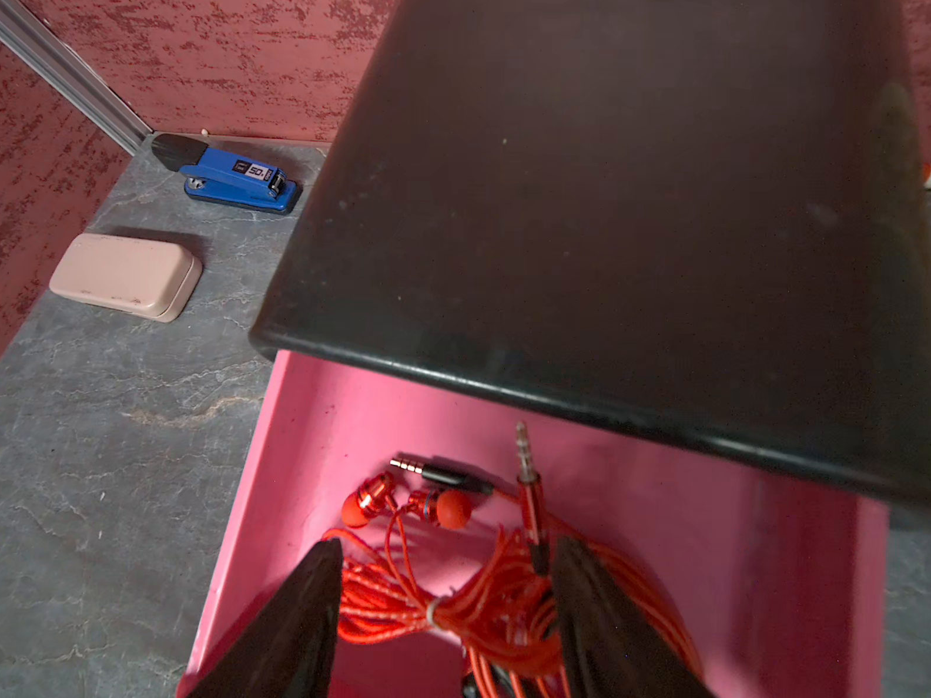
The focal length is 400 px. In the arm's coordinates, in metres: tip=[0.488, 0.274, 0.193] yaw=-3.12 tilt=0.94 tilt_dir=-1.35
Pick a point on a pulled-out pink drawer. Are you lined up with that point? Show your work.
Pulled-out pink drawer: pixel (763, 549)
Where the gripper would land if lowered straight down: (478, 557)
Offset right in the image: about 0.084 m
Offset up in the image: about 0.003 m
Image right, in the arm's axes = (cos(yaw), sin(yaw)) = (cos(-3.12), sin(-3.12)) = (-1.000, -0.022)
Image up, in the arm's axes = (-sin(yaw), cos(yaw)) = (0.022, -1.000)
Move = offset right * image right + offset up * image up = 0.084 * (-1.000, -0.022) + 0.003 * (0.022, -1.000) = (-0.084, -0.005) m
Target = tip + move = (0.488, 0.274) + (-0.084, -0.005) = (0.404, 0.269) m
Length of the move = sqrt((-0.084)^2 + (-0.005)^2) = 0.084 m
Lined up (within 0.02 m)? 0.084 >= 0.02, so no
